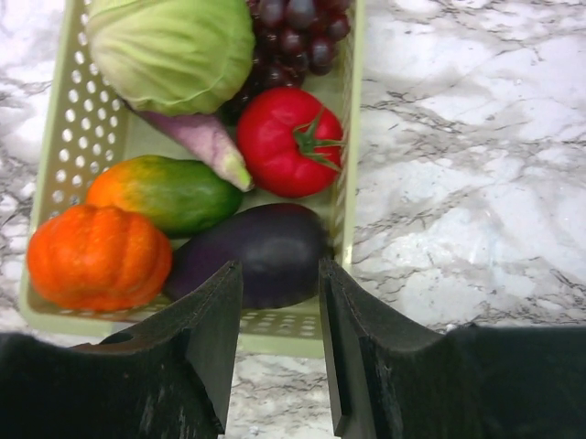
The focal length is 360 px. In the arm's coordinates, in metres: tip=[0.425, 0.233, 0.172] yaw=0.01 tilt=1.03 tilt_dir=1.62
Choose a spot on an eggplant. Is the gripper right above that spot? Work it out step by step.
Eggplant: at (279, 241)
Where the gripper would land: (297, 273)
Gap right in the image ≈ -0.011 m
Gap up in the image ≈ 0.020 m
Image right, in the arm's axes = (cos(yaw), sin(yaw)) = (cos(0.01), sin(0.01)) = (1.000, 0.010)
Image up, in the arm's axes = (-sin(yaw), cos(yaw)) = (-0.010, 1.000)
Move = gap right × image right + gap up × image up = -0.011 × (1.000, 0.010) + 0.020 × (-0.010, 1.000) = (-0.011, 0.020) m
New position = tip + move = (0.425, 0.233) + (-0.011, 0.020) = (0.414, 0.253) m
Length of the move = √((-0.011)² + 0.020²) = 0.023 m
Lined up (within 0.02 m)? 0.023 ≥ 0.02, so no
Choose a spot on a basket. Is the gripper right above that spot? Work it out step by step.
Basket: at (92, 133)
Where the gripper would land: (297, 273)
Gap right in the image ≈ -0.161 m
Gap up in the image ≈ 0.113 m
Image right, in the arm's axes = (cos(yaw), sin(yaw)) = (cos(0.01), sin(0.01)) = (1.000, 0.010)
Image up, in the arm's axes = (-sin(yaw), cos(yaw)) = (-0.010, 1.000)
Move = gap right × image right + gap up × image up = -0.161 × (1.000, 0.010) + 0.113 × (-0.010, 1.000) = (-0.162, 0.111) m
New position = tip + move = (0.425, 0.233) + (-0.162, 0.111) = (0.263, 0.344) m
Length of the move = √((-0.162)² + 0.111²) = 0.196 m
Lined up (within 0.02 m)? 0.196 ≥ 0.02, so no
